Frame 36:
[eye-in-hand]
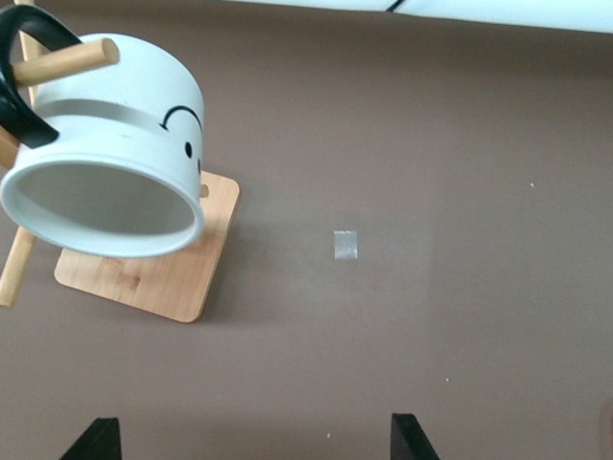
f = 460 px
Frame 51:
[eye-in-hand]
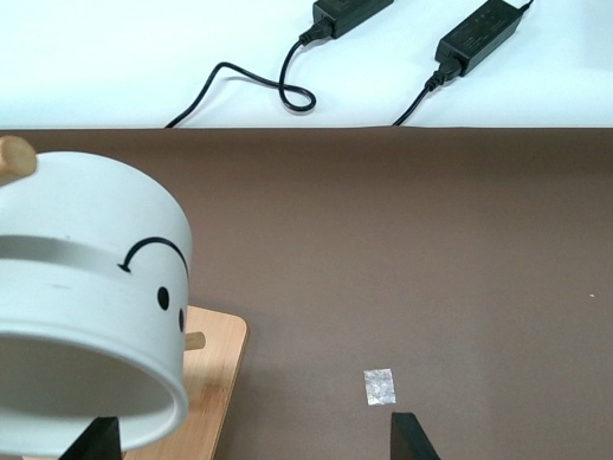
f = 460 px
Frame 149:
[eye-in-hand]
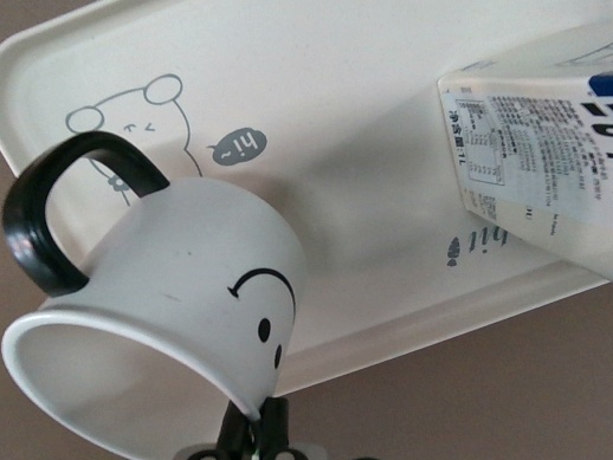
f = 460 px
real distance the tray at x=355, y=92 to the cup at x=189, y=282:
13.7 centimeters
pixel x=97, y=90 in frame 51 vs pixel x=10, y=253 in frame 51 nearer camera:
pixel x=10, y=253 in frame 51
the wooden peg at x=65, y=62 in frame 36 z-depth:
17.0 centimeters
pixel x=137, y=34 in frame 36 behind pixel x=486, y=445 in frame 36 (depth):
8.3 centimeters
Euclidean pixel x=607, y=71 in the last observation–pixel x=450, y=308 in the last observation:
16.3 centimeters
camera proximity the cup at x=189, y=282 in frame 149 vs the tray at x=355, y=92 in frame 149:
the cup
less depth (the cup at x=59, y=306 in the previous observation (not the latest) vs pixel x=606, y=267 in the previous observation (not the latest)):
the cup at x=59, y=306 in the previous observation (not the latest)
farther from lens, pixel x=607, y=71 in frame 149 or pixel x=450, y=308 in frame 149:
pixel x=450, y=308 in frame 149
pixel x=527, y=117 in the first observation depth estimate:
52.9 centimeters
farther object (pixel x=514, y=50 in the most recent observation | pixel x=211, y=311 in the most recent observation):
pixel x=514, y=50 in the most recent observation
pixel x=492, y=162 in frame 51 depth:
49.7 centimeters
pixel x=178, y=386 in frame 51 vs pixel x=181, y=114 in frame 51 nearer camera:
pixel x=178, y=386 in frame 51
